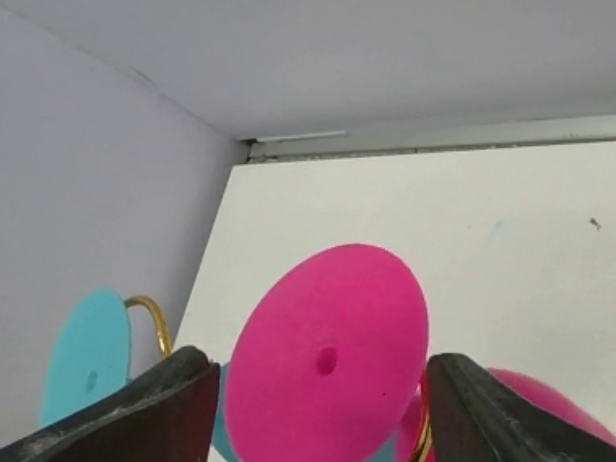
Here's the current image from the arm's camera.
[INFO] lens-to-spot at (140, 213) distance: 0.851 meters
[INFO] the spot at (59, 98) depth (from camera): 0.770 meters
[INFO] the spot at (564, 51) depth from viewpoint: 0.491 meters
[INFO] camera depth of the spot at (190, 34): 0.657 meters
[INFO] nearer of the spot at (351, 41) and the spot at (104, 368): The spot at (104, 368)
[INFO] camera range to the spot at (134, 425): 0.091 meters
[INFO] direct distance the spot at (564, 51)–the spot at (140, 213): 0.562 meters
